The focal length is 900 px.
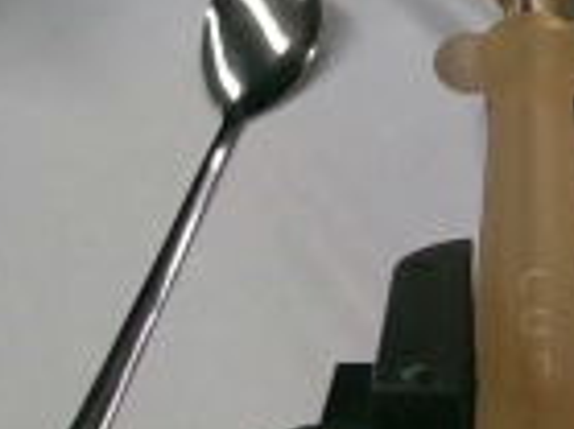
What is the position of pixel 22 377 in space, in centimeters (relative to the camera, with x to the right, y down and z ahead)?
(-6.1, 3.9, 22.6)

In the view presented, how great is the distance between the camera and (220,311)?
0.729ft

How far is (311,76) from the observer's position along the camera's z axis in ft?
0.870

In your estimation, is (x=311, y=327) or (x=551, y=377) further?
(x=311, y=327)

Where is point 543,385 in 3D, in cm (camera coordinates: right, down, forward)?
(2.5, 1.7, 8.4)

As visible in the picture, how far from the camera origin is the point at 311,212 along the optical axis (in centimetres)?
23.4

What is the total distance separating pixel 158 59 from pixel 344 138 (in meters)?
0.072

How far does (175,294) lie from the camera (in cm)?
22.9

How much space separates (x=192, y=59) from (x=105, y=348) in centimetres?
9.9

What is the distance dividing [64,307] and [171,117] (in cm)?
6.5

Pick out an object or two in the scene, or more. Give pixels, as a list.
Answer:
- small see-through plastic spoon (534,125)

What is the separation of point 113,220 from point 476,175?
9.7 cm

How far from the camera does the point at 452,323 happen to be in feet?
0.265

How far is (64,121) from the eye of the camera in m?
0.281

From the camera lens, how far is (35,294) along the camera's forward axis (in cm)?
24.1

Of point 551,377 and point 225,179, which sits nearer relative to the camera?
point 551,377

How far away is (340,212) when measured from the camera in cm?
23.1

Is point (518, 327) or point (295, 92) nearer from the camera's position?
point (518, 327)
